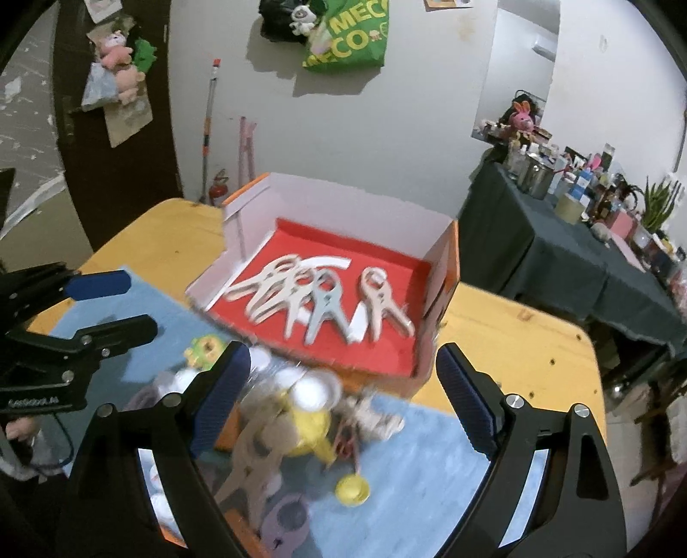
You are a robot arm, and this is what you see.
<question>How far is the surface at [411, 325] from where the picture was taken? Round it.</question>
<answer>12 inches.</answer>
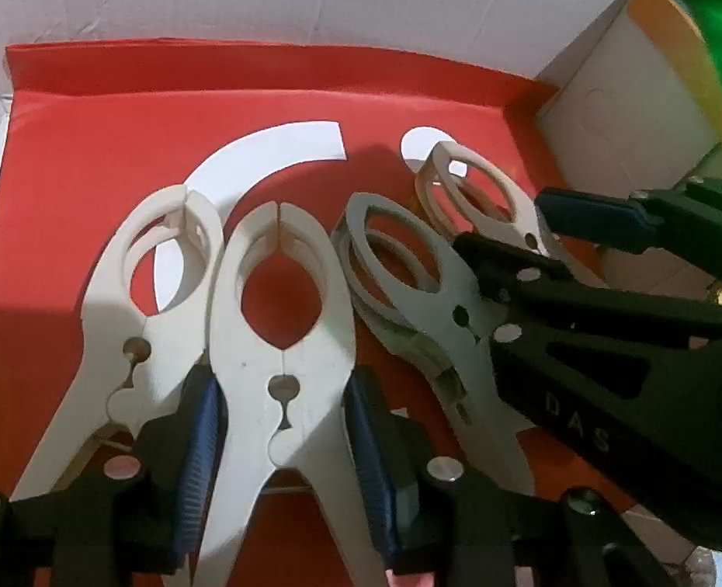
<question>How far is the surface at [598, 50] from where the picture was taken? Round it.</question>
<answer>8 inches.</answer>
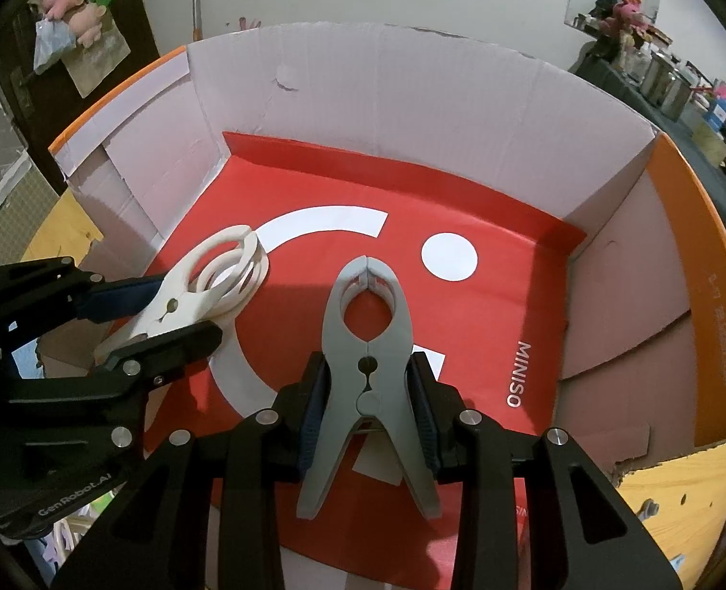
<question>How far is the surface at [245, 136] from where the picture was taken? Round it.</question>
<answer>7 inches.</answer>
